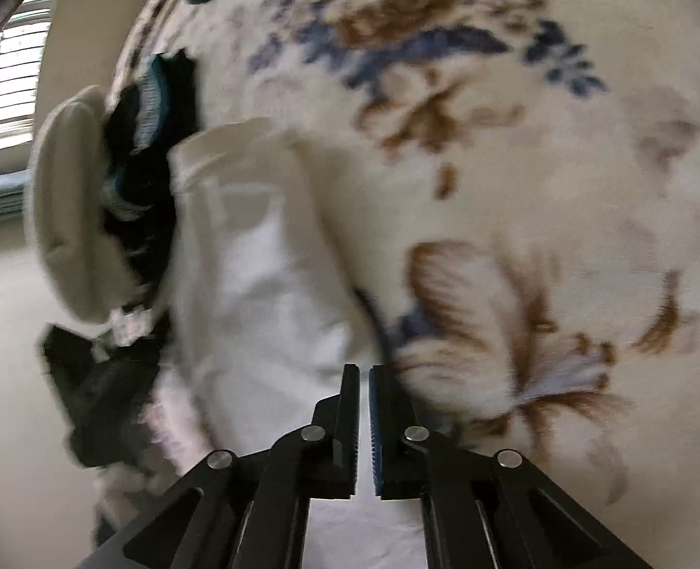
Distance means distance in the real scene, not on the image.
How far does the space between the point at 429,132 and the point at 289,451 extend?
0.445 feet

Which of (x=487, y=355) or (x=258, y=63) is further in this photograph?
(x=258, y=63)

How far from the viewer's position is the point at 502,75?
94 millimetres

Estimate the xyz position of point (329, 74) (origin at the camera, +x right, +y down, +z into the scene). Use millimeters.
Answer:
(-14, -127, 149)

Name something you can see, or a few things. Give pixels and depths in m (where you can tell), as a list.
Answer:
- small white garment [263, 278]
- floral blanket [535, 171]: 0.096 m
- window [6, 88]

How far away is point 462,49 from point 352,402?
15.8cm

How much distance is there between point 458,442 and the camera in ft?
0.433

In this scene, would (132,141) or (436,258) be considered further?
(132,141)

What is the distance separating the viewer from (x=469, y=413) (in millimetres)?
127

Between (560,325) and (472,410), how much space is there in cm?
5.9

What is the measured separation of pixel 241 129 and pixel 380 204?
9.1 centimetres

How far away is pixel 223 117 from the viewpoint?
0.709 ft

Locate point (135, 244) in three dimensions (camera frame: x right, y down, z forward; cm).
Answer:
(-20.7, -4.1, 23.3)

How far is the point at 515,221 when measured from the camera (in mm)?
106

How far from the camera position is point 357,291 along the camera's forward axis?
16.0 centimetres

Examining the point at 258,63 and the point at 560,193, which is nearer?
the point at 560,193

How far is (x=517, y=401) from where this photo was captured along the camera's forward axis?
0.112 m

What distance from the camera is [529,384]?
0.108 m
